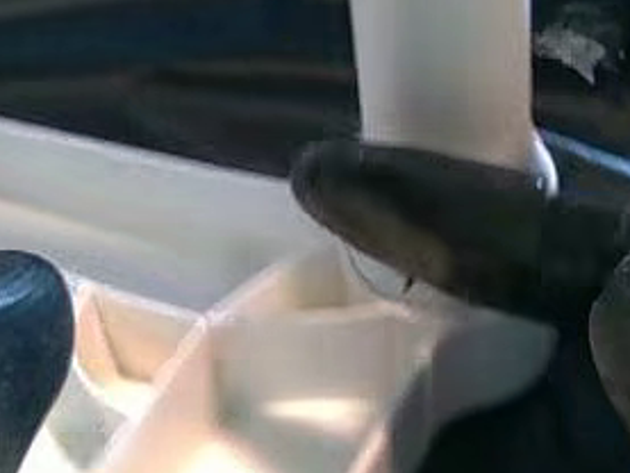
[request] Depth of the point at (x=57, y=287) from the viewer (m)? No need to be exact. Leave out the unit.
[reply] 0.10
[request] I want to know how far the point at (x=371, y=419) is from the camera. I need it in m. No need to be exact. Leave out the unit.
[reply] 0.19
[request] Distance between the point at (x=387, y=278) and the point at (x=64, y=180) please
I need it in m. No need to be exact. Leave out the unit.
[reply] 0.11
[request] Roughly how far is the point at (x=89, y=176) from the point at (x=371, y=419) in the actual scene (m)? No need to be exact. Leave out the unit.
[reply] 0.11
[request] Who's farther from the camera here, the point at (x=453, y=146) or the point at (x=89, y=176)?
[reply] point at (x=89, y=176)
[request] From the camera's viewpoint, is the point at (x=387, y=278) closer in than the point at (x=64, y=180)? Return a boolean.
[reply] true
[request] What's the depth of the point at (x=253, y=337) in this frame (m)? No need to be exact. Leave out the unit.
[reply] 0.20
